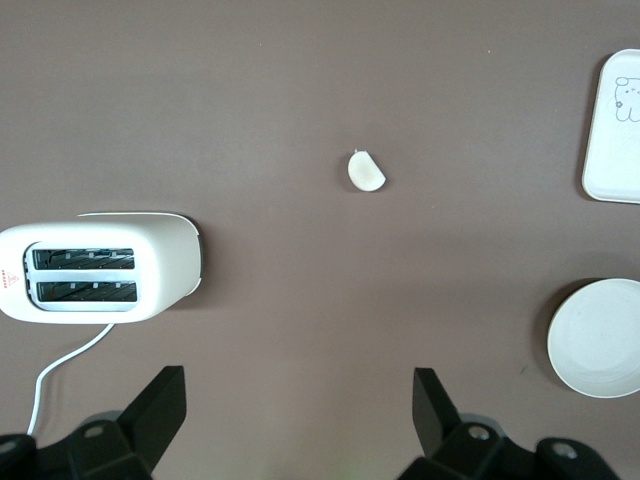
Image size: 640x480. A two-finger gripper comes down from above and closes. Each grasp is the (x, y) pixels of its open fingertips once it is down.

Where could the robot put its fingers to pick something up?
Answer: [[347, 185], [379, 161]]

